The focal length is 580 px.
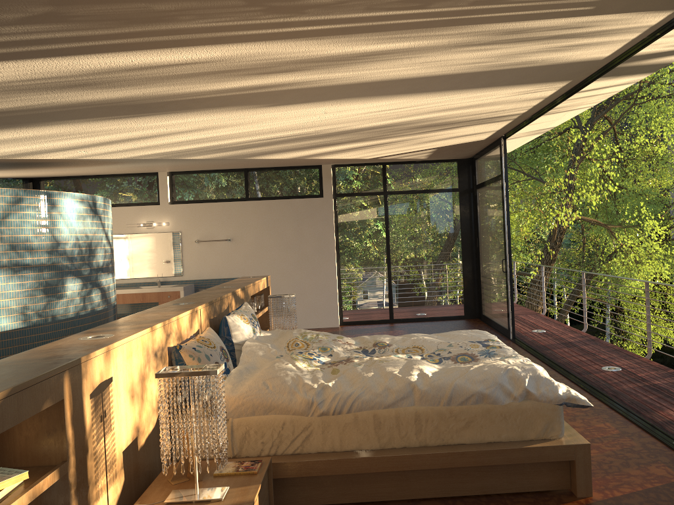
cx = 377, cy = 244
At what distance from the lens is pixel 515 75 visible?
3856 mm

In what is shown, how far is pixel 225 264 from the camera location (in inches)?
346

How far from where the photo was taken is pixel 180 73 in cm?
246

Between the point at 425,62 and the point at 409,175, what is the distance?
5.91 metres

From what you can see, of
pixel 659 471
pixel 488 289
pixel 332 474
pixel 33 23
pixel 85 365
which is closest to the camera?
pixel 33 23

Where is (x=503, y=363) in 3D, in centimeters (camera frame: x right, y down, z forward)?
(69, 67, 322)

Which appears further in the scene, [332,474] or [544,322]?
[544,322]

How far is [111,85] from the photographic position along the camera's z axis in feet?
7.98

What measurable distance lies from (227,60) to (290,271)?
6.54 meters

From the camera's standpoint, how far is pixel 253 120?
359 cm

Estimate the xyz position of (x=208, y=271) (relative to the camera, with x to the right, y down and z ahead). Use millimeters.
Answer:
(-2546, 414, 8777)

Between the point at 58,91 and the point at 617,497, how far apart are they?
10.4 ft

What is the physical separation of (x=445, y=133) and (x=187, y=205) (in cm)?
463

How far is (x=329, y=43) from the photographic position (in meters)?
2.48

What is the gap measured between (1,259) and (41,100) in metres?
1.32

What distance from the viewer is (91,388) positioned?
212 cm

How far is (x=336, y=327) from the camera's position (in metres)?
8.85

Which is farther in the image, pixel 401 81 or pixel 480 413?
pixel 401 81

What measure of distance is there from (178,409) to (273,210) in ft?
21.9

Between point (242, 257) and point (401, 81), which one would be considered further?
point (242, 257)

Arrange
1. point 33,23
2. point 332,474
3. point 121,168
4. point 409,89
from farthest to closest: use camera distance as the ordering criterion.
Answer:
point 121,168 → point 409,89 → point 332,474 → point 33,23

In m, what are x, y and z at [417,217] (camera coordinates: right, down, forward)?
(0.62, -0.40, 8.99)

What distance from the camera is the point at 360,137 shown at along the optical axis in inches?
198
